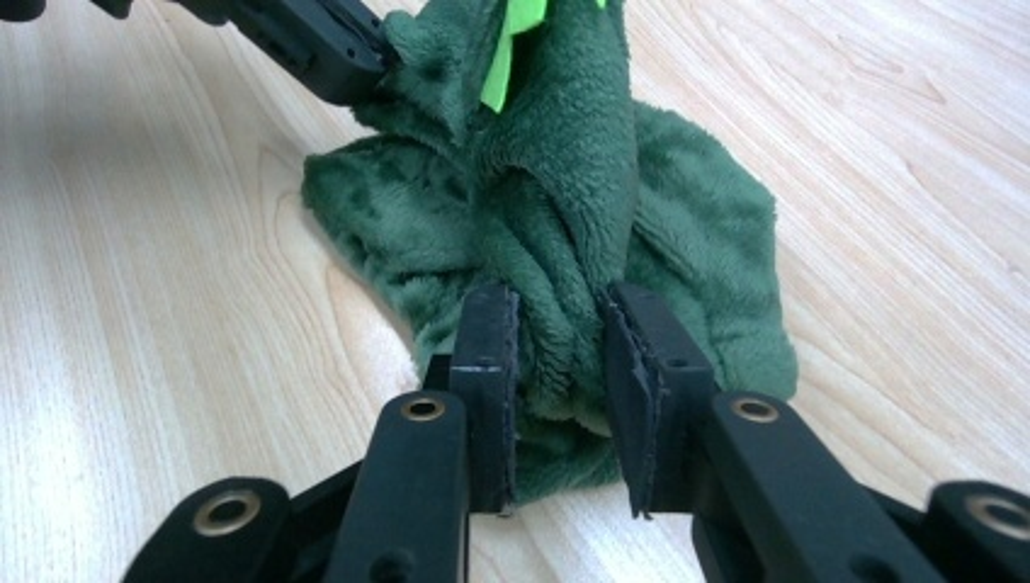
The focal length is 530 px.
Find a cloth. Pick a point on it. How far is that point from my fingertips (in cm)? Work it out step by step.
Where the fingertips would meet: pixel (555, 331), depth ≈ 11.2 cm
Cloth: pixel (562, 195), depth ≈ 10.5 cm
Ahead = object depth - fingertip depth = 10.5 - 11.2 = -0.7 cm
Right of the fingertips ≈ 0.1 cm
Down from the fingertips ≈ -2.8 cm
Straight-line distance = √(ahead² + right² + down²) = √((-0.7)² + 0.1² + (-2.8)²) = 2.9 cm
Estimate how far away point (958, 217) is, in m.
0.21
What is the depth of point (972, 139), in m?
0.23
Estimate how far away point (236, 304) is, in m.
0.18
